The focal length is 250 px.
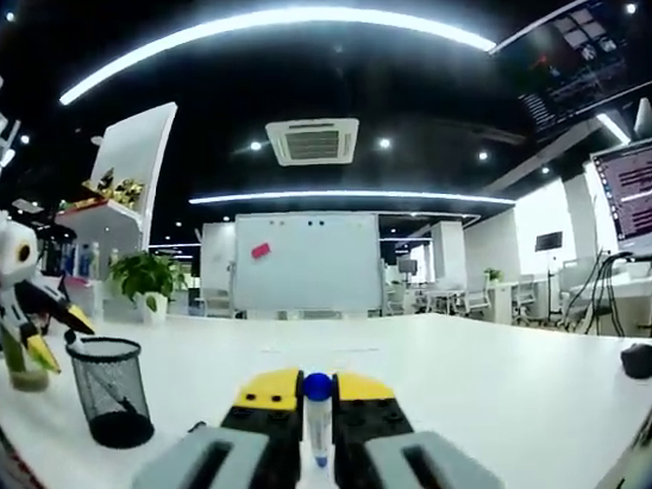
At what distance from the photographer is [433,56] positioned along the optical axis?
1.82 meters

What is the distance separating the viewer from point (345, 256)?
4.863ft

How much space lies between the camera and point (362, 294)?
145.3 cm

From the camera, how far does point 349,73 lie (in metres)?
2.14

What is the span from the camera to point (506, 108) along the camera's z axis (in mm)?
2297

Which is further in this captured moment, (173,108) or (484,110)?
(484,110)

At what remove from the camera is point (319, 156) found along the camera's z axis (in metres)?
2.91

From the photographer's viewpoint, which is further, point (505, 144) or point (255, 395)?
point (505, 144)

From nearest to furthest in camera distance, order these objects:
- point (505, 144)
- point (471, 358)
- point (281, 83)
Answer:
point (471, 358), point (281, 83), point (505, 144)

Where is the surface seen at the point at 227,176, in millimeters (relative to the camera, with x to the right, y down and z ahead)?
(-1648, -1153, 3894)

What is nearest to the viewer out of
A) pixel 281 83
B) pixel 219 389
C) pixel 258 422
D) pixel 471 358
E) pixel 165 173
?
pixel 258 422

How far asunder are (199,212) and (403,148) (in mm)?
4375

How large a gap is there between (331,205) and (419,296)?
2.78 m

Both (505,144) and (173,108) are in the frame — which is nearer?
(173,108)

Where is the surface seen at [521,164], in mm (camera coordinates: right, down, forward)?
(3614, -1496, 3404)

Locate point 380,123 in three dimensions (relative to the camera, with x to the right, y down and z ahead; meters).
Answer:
(0.698, -1.561, 2.902)

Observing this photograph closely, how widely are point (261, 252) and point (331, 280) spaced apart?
451 millimetres

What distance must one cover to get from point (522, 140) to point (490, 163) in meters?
0.82

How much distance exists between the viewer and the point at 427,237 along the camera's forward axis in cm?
620.6

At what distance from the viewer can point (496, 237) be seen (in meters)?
5.21

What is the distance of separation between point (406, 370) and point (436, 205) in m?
5.80

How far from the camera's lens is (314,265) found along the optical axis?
1.47 metres

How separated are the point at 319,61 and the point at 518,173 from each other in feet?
13.74
